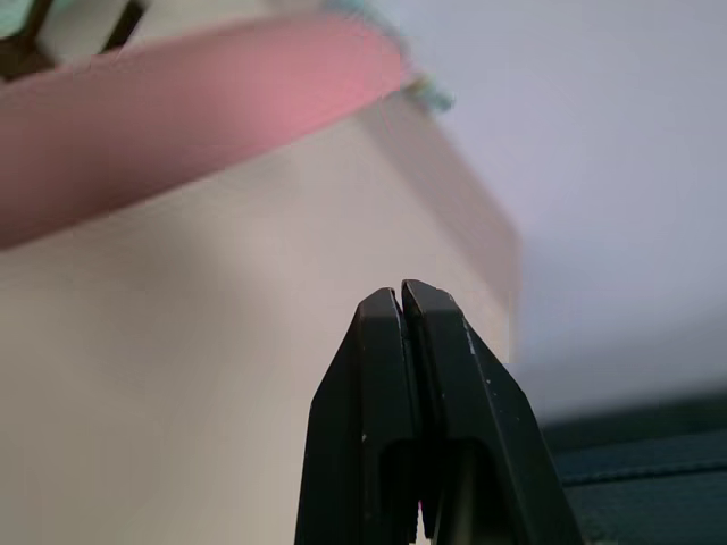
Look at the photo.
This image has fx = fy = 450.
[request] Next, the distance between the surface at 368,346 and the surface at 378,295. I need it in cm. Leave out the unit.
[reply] 2.2
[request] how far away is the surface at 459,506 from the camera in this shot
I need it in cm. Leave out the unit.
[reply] 6.1
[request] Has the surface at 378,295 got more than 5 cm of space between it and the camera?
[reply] Yes
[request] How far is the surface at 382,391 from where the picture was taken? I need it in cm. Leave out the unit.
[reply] 6.3
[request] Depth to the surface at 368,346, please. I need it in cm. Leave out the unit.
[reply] 7.0
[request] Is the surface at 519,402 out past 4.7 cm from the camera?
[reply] Yes
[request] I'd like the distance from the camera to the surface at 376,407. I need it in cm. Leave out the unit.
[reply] 6.1
